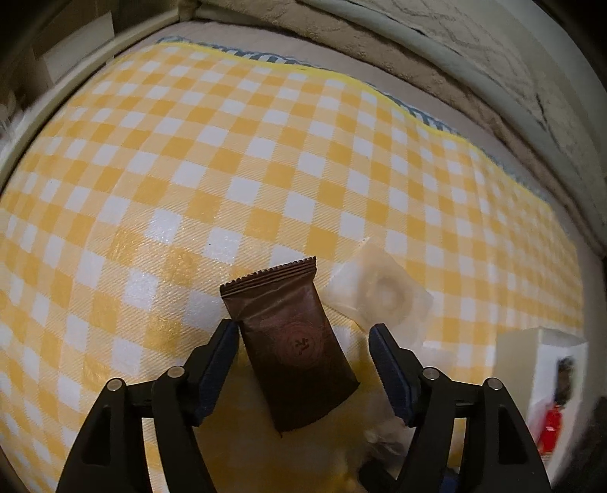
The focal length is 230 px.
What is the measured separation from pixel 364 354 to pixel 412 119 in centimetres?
24.8

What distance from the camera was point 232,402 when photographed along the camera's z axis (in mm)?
109

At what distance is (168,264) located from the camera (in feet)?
0.402

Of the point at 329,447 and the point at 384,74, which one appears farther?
the point at 384,74

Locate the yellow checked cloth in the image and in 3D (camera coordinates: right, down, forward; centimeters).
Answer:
(228, 152), at (-4.6, -7.6, 15.1)

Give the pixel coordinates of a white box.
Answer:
(539, 379)

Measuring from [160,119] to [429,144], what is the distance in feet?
0.837

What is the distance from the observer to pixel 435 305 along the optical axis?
15.0 centimetres

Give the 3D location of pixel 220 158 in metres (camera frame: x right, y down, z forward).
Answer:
(-0.051, -0.070, 0.149)

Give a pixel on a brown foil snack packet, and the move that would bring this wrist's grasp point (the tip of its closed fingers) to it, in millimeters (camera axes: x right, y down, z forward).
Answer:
(292,341), offset (-1, 6, -11)

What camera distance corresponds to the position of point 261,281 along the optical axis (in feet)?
0.414

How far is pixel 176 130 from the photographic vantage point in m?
0.146

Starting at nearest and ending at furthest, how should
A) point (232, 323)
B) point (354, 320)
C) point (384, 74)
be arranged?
point (232, 323)
point (354, 320)
point (384, 74)

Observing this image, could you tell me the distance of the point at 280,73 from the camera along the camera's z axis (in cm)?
19.4

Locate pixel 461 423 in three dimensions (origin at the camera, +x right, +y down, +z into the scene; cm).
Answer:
(13.1, 12.7, 12.3)

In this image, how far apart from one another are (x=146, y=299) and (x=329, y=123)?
0.186 m

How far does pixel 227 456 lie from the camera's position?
9.8cm

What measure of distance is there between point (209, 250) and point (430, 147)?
0.766 ft

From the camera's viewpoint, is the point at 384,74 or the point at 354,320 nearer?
the point at 354,320

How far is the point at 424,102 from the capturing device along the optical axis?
275 mm
